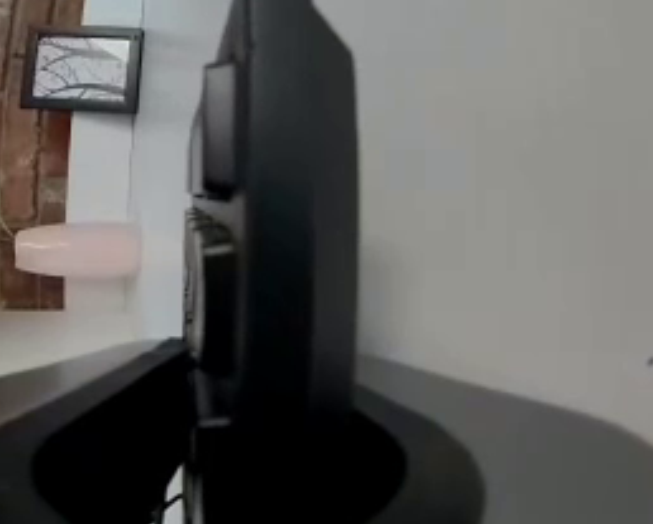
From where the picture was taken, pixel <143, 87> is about 0.366 meters away.
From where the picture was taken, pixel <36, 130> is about 0.407 meters away.
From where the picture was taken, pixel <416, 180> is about 0.093 meters away.
